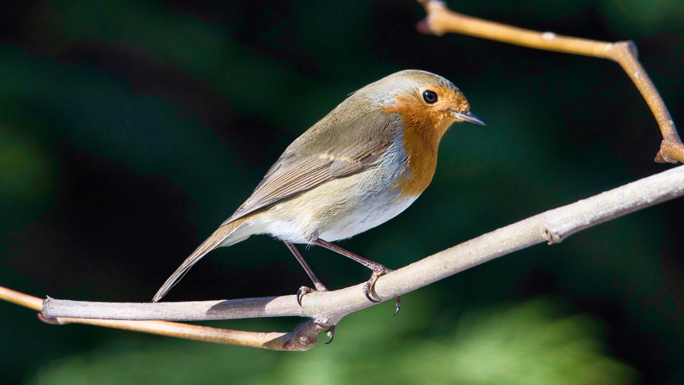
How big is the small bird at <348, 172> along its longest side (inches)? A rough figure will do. around 6 inches
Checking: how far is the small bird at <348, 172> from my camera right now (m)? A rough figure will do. around 0.38 metres
